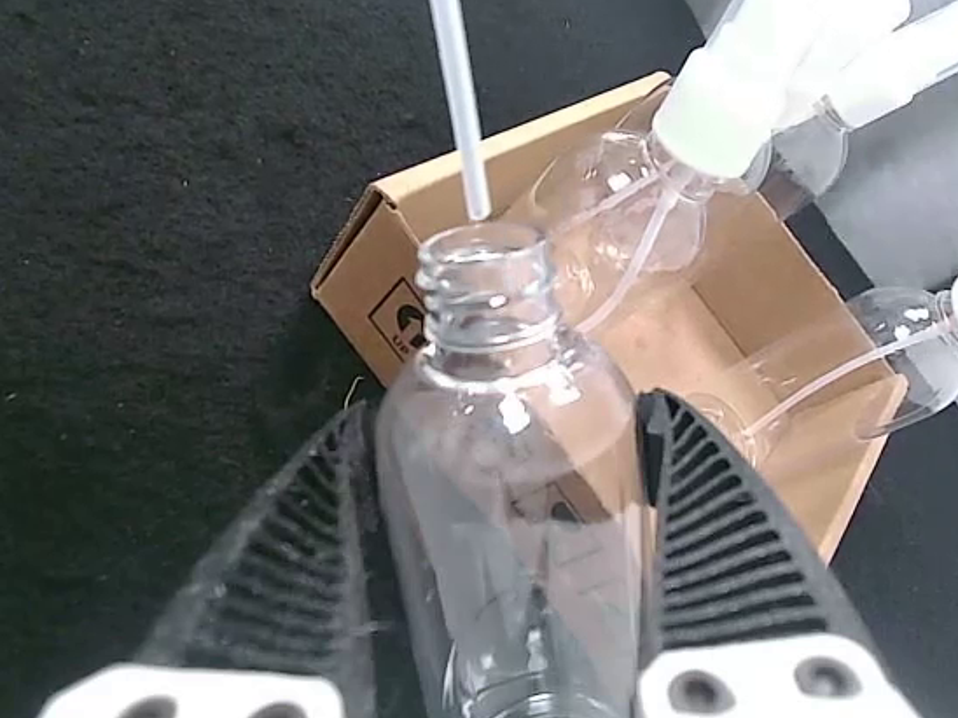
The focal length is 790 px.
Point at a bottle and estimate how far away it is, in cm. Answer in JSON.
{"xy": [507, 444], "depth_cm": 11.4}
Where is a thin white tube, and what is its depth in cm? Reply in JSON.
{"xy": [934, 331], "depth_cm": 22.4}
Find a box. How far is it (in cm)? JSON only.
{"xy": [763, 289], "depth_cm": 31.8}
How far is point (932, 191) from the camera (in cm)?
54.9
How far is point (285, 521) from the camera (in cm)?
10.2
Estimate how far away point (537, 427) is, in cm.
11.4
